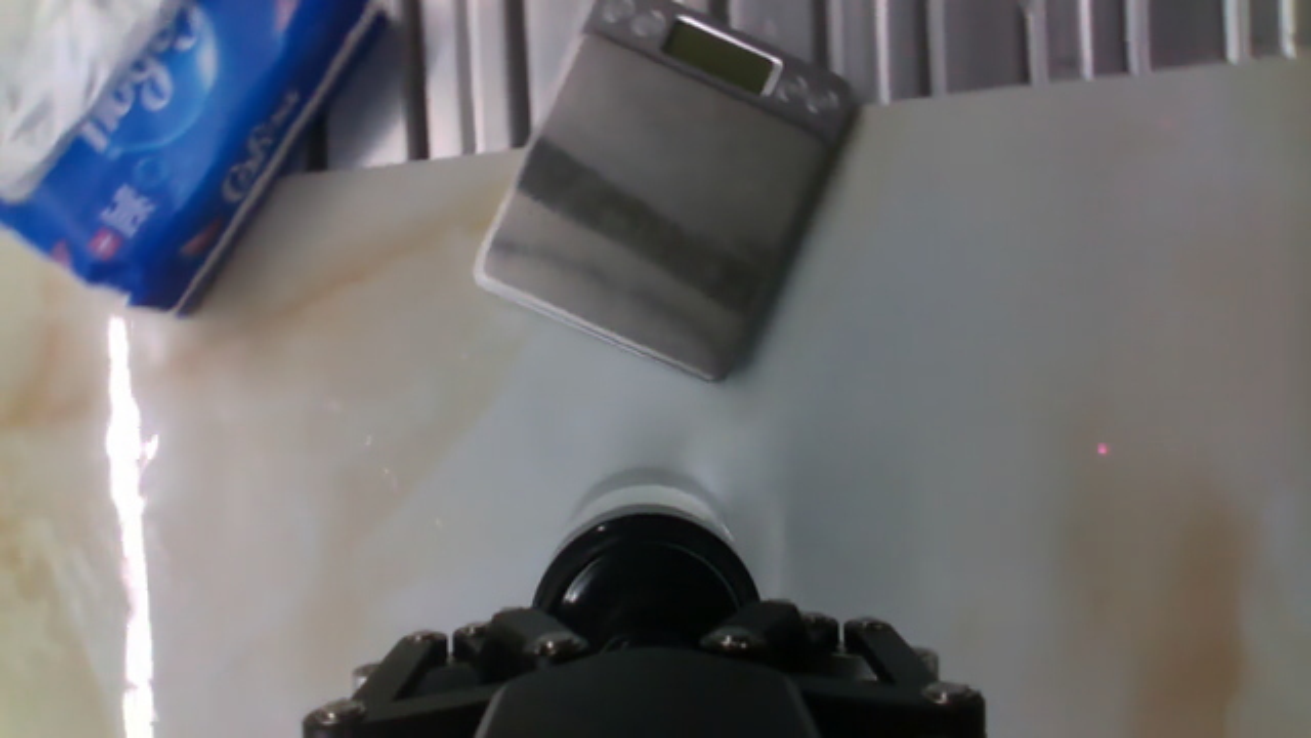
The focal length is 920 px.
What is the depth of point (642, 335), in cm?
34.4
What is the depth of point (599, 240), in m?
0.344
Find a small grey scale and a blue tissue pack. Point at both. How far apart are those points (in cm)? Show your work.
Small grey scale: pixel (658, 206), depth ~ 34.4 cm
Blue tissue pack: pixel (138, 208), depth ~ 31.3 cm
Gap in the image plane ~ 17.5 cm
Depth gap = 34.4 - 31.3 = 3.1 cm
Straight-line distance = sqrt(gap in the image plane**2 + depth gap**2) = sqrt(17.5**2 + 3.1**2) = 17.8 cm
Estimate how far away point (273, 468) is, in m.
0.356
